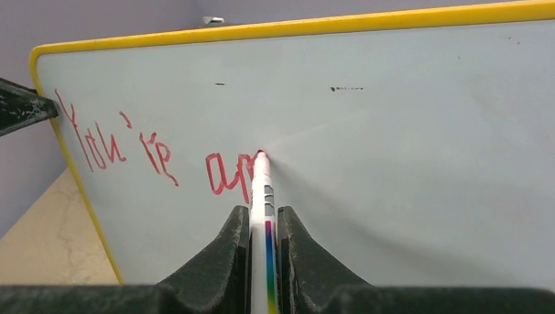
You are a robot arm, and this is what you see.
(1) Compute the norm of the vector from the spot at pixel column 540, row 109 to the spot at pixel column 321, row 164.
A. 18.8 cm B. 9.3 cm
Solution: B
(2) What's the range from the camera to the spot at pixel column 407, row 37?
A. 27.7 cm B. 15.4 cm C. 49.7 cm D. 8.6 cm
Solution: B
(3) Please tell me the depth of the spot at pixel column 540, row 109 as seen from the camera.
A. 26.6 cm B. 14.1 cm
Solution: B
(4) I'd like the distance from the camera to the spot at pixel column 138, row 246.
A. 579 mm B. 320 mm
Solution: B
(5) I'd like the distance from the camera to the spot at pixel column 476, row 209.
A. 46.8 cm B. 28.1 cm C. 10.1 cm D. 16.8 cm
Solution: D
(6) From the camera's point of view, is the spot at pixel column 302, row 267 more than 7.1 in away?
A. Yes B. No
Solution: B
